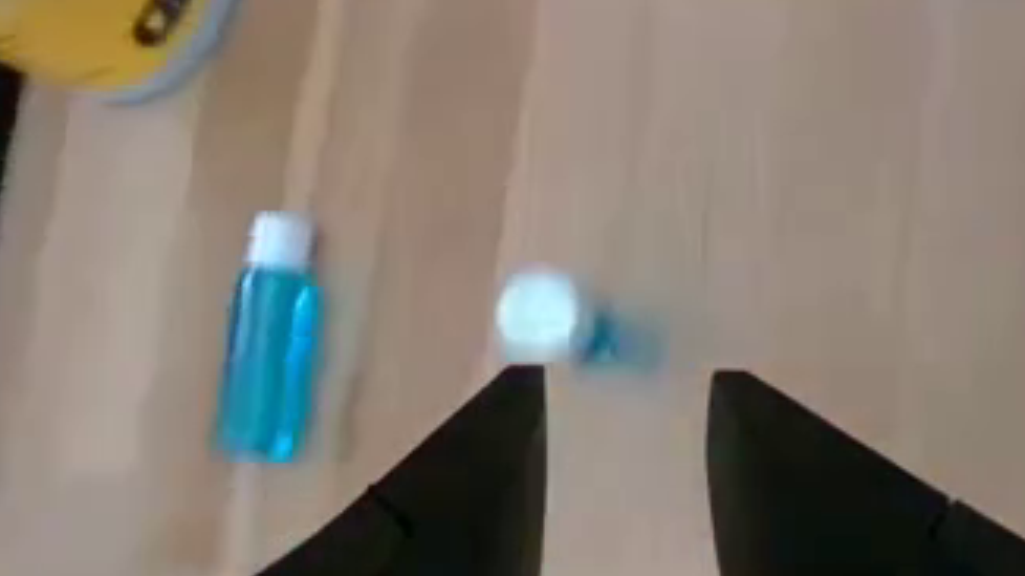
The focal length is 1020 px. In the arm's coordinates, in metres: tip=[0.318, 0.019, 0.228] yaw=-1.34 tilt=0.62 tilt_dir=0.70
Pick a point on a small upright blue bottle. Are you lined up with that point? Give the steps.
Small upright blue bottle: at (542, 316)
Going straight down, the gripper lands at: (791, 429)
Gap right in the picture ≈ -0.056 m
Gap up in the picture ≈ 0.029 m
Picture right, in the arm's axes = (cos(yaw), sin(yaw)) = (cos(-1.34), sin(-1.34)) = (0.229, -0.973)
Picture up, in the arm's axes = (-sin(yaw), cos(yaw)) = (0.973, 0.229)
Move = gap right × picture right + gap up × picture up = -0.056 × (0.229, -0.973) + 0.029 × (0.973, 0.229) = (0.015, 0.061) m
New position = tip + move = (0.318, 0.019) + (0.015, 0.061) = (0.333, 0.080) m
Distance to move = √(0.015² + 0.061²) = 0.063 m
Lined up (within 0.02 m)? 0.063 ≥ 0.02, so no
